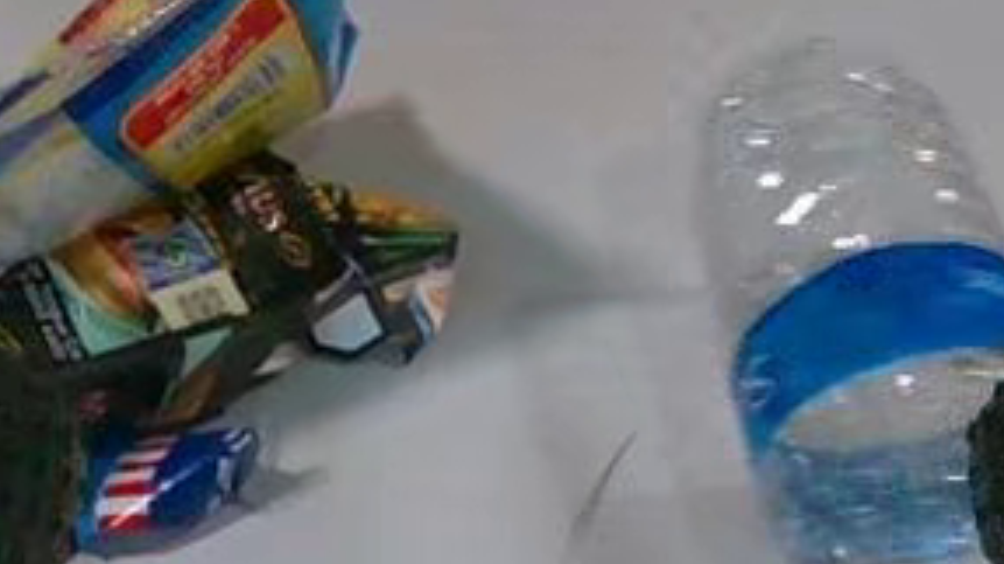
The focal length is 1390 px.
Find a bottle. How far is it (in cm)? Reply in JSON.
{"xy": [883, 306], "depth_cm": 20.5}
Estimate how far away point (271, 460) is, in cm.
26.9
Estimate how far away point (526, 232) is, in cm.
32.4
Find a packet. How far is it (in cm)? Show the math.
Position in the image: (176, 306)
Edges: (162, 202), (223, 407)
Size in the image = √((223 − 162)² + (407 − 202)²) = 214 px
Physical size ≈ 4.3 cm
Distance = focal length × physical size / size in the image = 1390 × 4.3 / 214 = 27.9 cm
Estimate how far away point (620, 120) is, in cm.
36.4
